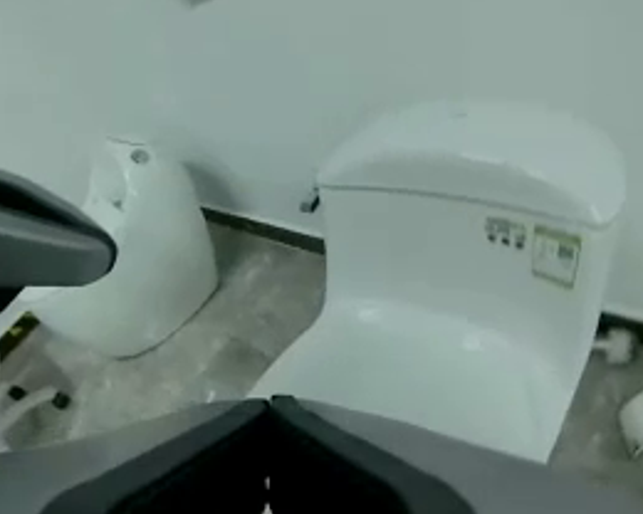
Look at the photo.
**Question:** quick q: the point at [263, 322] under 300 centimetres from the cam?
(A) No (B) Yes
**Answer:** B

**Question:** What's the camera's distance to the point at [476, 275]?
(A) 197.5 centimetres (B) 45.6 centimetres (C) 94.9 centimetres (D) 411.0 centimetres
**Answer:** B

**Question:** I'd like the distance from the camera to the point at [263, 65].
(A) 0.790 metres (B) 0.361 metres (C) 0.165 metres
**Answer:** A

